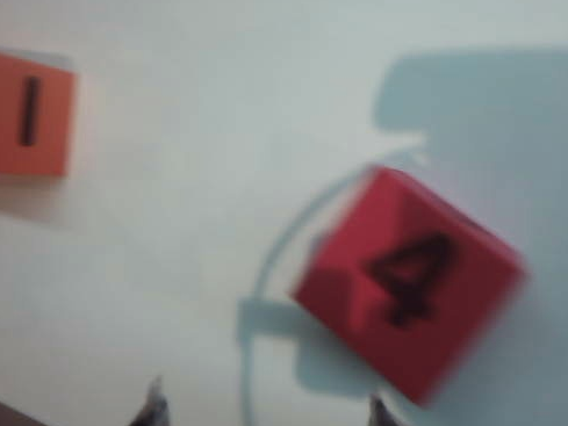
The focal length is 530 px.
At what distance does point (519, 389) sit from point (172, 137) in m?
0.175

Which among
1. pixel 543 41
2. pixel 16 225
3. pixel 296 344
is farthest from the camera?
pixel 16 225

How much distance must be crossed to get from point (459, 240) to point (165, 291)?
0.144 meters

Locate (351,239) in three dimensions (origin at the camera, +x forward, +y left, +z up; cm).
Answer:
(15.8, -2.0, -0.8)

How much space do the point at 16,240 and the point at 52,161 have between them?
0.167 feet

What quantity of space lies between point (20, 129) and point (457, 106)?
7.29 inches

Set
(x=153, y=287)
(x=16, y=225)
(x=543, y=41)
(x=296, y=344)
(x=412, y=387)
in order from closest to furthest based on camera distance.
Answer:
(x=412, y=387)
(x=543, y=41)
(x=296, y=344)
(x=153, y=287)
(x=16, y=225)

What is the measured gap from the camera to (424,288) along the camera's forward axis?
5.90 inches

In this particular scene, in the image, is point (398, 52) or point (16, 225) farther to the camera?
point (16, 225)

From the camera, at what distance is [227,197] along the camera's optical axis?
0.755 ft

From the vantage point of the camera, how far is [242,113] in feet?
0.744

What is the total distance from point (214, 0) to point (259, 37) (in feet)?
0.092

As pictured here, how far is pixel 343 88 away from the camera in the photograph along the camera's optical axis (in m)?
0.209

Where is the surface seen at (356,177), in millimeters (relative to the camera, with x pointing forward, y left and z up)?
(208, -29, 14)

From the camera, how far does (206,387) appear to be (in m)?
0.236

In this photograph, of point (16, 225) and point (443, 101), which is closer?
point (443, 101)

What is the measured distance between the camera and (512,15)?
7.27 inches

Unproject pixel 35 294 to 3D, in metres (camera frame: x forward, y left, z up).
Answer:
(0.274, 0.124, -0.040)

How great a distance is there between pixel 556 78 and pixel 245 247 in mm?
136

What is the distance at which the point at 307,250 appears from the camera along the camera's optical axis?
0.216m

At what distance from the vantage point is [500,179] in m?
0.187

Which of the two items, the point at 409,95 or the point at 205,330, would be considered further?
the point at 205,330

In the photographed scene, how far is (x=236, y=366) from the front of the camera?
230mm
